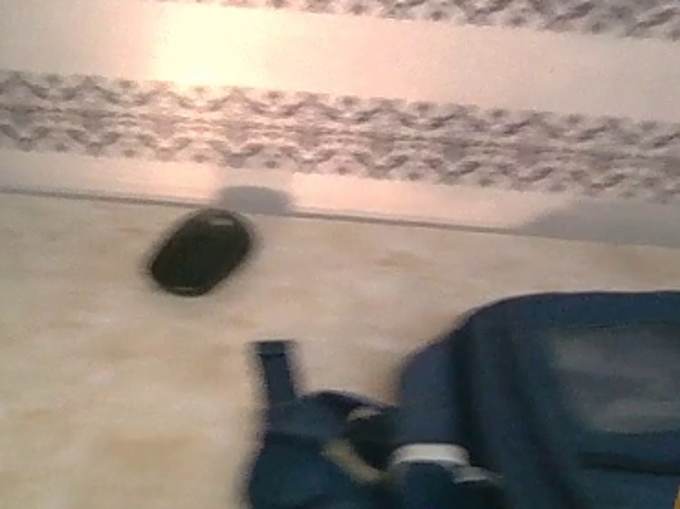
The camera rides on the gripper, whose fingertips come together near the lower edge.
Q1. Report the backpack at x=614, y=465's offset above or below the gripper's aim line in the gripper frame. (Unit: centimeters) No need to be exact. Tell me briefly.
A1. You'd move 15 cm down.

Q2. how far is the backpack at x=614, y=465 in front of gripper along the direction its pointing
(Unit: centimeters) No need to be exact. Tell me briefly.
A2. The backpack at x=614, y=465: 16 cm.

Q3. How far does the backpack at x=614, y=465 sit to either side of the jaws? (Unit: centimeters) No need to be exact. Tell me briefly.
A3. Best guess: 13 cm to the right.

